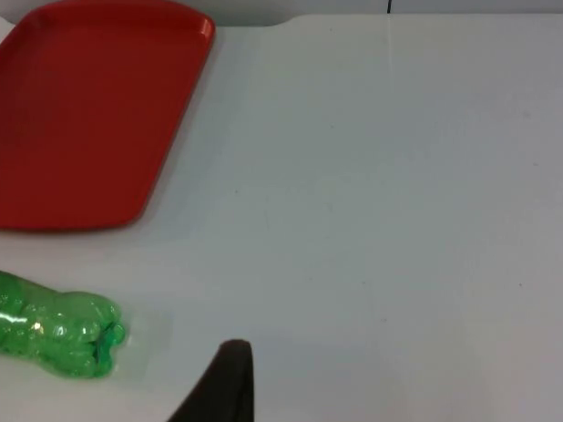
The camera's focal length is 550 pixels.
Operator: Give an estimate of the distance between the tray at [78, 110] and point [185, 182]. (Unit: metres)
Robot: I get 0.171 metres.
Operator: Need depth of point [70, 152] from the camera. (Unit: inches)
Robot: Point [70, 152] sits about 22.6 inches away.
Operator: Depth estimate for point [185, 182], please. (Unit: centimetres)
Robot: Close to 54.2 centimetres.
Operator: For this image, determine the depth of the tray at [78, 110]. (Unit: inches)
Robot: Somewhere near 24.3 inches.
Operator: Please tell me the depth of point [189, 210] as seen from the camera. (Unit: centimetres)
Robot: 51.9 centimetres.
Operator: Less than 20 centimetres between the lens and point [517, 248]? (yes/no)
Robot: no
